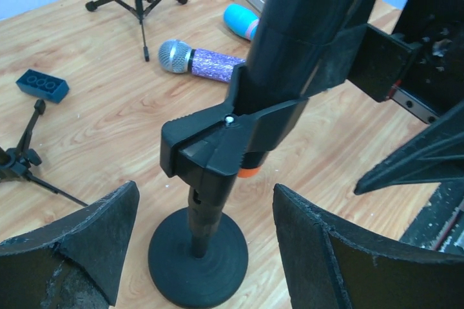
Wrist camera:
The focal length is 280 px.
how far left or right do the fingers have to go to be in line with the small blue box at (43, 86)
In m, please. 0.239 m left
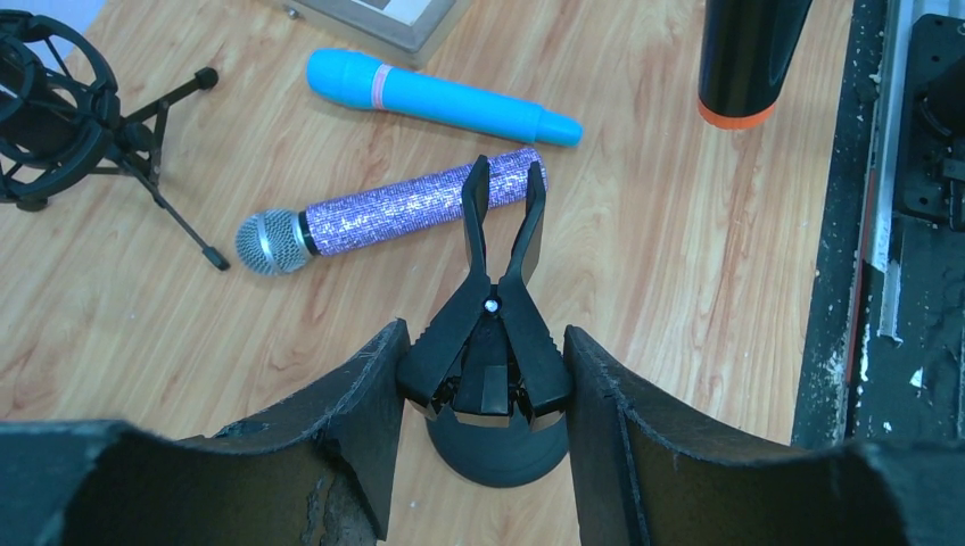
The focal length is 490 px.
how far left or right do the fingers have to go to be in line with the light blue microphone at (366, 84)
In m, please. 0.102 m left
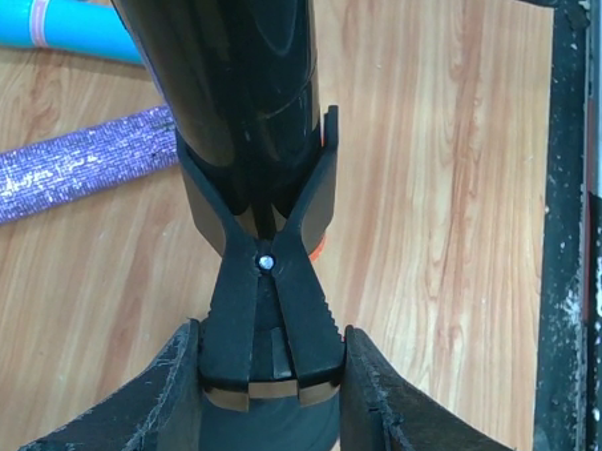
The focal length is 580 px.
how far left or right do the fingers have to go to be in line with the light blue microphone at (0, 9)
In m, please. 0.186 m left
